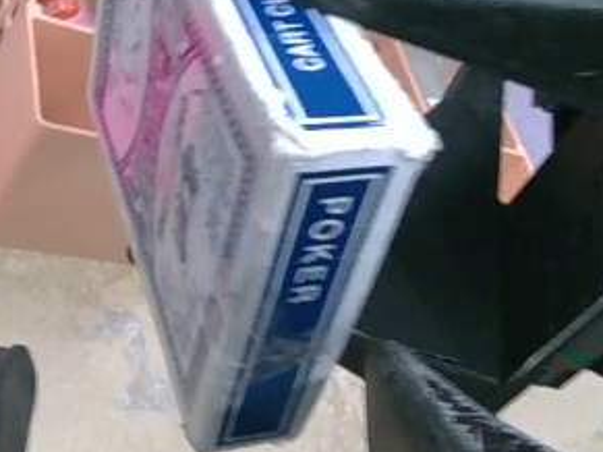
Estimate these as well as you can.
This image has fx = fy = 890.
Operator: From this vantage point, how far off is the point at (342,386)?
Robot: It's about 492 mm away.
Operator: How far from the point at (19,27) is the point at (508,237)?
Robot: About 273 mm apart.
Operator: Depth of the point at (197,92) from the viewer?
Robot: Looks like 120 mm.
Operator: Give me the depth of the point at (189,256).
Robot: I'd say 129 mm.
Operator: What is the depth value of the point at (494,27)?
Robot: I'd say 118 mm.
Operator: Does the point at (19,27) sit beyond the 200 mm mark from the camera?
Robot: Yes.
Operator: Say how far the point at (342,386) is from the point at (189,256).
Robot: About 375 mm apart.
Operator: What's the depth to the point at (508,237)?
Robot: It's 195 mm away.
